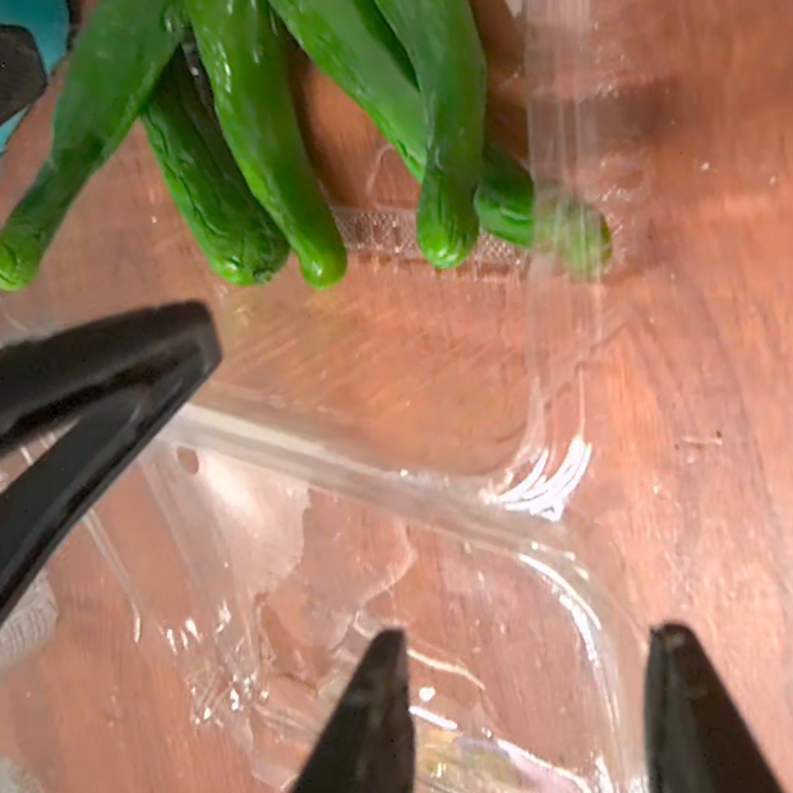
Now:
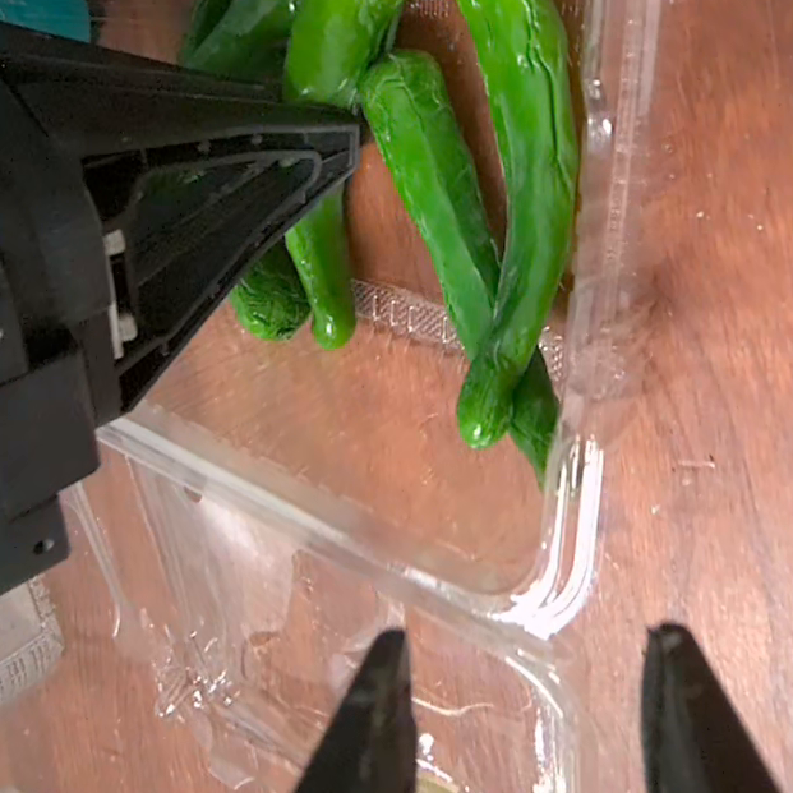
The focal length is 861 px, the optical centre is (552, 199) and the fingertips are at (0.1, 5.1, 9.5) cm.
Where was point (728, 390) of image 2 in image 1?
[737, 360]
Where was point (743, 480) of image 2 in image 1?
[754, 459]
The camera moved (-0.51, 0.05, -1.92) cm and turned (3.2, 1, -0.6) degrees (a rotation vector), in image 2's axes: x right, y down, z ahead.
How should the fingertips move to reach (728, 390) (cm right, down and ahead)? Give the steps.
In image 1: (737, 360)
Lens distortion: small, but non-square pixels can throw off triangulation
Depth ≈ 17.8 cm
Right of the camera ≈ 3.6 cm
Down from the camera ≈ 3.7 cm
From the fingertips = (right, down, depth) - fingertips = (3.6, 3.7, 17.8) - (0.1, 5.1, 9.5) = (3.5, -1.4, 8.3) cm
Would the fingertips close on that exact spot? no
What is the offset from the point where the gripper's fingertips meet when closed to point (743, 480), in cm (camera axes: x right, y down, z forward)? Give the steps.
In image 1: (754, 459)
Lens distortion: small, but non-square pixels can throw off triangulation
Depth ≈ 17.8 cm
Right of the camera ≈ 4.0 cm
Down from the camera ≈ 5.4 cm
From the fingertips = (right, down, depth) - fingertips = (4.0, 5.4, 17.8) - (0.1, 5.1, 9.5) = (3.9, 0.3, 8.3) cm
Would the fingertips close on that exact spot? no
